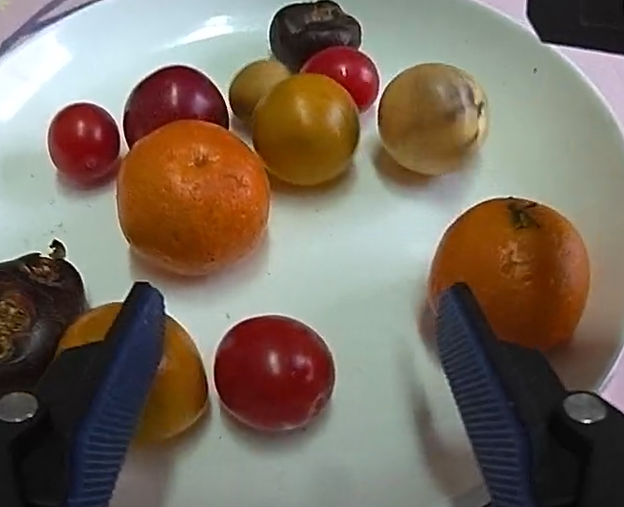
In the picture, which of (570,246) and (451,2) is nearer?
(570,246)

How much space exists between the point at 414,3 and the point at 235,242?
150 millimetres

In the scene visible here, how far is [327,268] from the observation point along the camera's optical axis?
18.5 cm

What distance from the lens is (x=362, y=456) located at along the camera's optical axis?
146 mm

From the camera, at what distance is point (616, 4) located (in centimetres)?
8.7

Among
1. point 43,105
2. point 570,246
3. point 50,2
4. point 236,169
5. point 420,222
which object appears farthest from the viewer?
point 50,2

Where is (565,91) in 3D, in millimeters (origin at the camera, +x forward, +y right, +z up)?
(199, 97, 58)

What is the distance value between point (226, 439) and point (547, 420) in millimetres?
92

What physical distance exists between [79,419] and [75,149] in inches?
5.37

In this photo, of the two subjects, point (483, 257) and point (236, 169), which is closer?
point (483, 257)

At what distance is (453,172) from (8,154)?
0.568ft

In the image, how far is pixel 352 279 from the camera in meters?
0.182

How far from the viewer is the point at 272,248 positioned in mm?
190

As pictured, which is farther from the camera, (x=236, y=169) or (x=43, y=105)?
(x=43, y=105)

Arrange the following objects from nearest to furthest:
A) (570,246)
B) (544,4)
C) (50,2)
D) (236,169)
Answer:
(544,4), (570,246), (236,169), (50,2)

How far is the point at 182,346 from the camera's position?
5.43 inches

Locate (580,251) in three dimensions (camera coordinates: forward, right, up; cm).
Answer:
(14.2, 7.1, -0.2)

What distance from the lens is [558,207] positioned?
0.185m

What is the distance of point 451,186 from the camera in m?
0.203

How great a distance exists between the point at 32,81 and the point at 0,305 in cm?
12.0

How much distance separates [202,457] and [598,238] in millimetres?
131

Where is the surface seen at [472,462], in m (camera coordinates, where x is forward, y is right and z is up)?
(0.133, 0.039, -0.052)

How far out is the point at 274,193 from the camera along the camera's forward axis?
204 mm
